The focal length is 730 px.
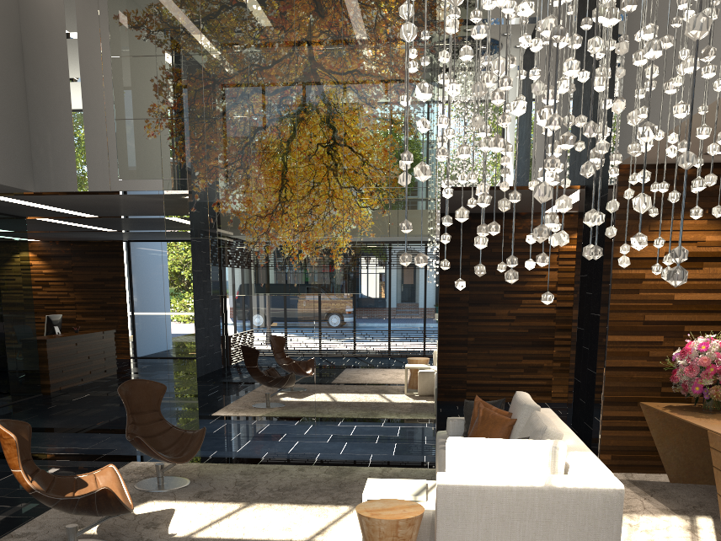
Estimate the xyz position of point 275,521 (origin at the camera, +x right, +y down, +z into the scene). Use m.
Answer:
(-0.64, 1.86, 5.23)

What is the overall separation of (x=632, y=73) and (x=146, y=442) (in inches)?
198

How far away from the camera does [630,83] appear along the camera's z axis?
6504 mm

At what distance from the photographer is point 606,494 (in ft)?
12.5

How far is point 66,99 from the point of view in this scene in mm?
8669

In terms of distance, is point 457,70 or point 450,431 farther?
point 457,70

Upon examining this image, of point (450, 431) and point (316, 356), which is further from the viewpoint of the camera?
point (316, 356)

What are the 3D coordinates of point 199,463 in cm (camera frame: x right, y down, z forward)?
(-162, 190, 703)

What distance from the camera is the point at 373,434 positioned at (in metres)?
8.26

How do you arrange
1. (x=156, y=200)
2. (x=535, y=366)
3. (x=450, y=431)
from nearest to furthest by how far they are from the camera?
(x=450, y=431) < (x=156, y=200) < (x=535, y=366)

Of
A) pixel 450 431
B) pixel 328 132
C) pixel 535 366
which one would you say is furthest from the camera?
pixel 535 366

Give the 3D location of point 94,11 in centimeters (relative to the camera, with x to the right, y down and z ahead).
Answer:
(-286, -271, 865)

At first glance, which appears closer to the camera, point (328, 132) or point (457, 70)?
point (328, 132)

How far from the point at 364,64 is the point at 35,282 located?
13257mm

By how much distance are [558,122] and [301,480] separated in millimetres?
5306

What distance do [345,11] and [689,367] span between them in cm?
448

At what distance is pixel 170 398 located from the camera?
11.4 metres

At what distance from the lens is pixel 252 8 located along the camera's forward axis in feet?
24.7

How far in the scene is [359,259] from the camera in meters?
8.32

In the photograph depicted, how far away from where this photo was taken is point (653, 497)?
5.84 m

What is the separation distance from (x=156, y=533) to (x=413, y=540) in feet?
6.95

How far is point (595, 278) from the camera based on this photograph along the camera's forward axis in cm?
731

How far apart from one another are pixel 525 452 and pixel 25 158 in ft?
22.5
